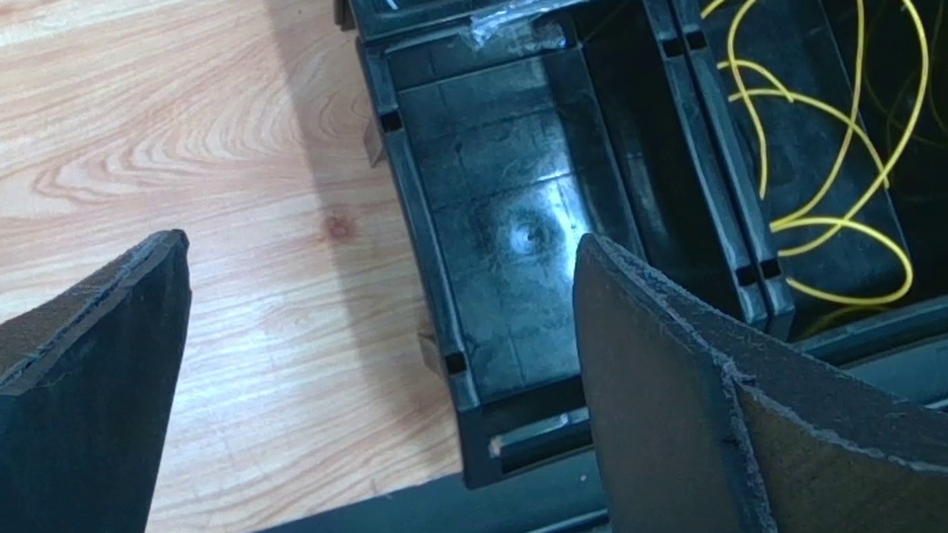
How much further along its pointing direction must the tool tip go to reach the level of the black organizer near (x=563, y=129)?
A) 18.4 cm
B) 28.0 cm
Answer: A
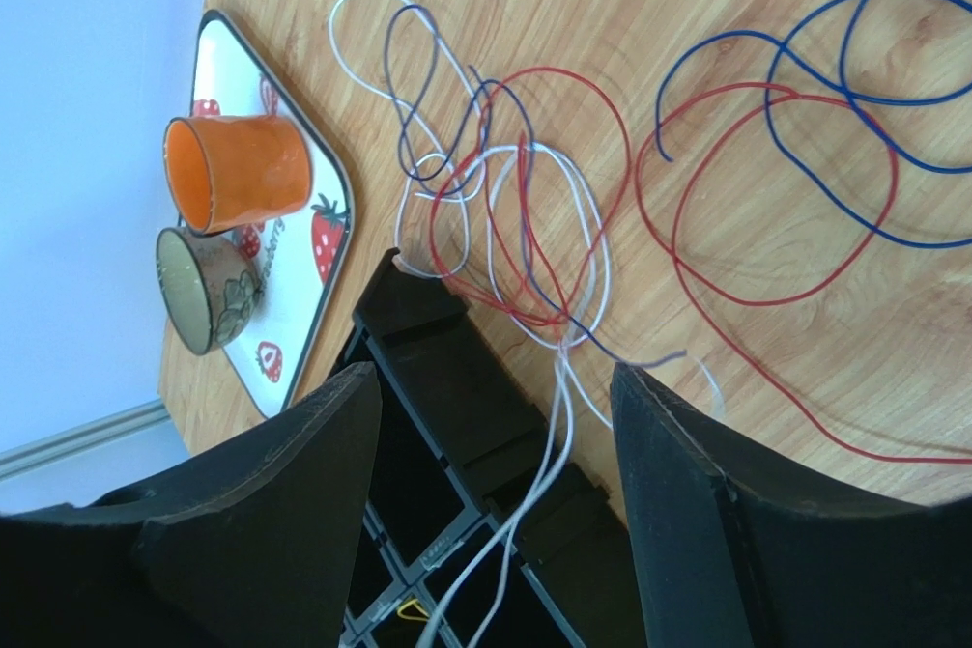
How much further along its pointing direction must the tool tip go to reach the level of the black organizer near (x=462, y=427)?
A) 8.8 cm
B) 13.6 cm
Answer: A
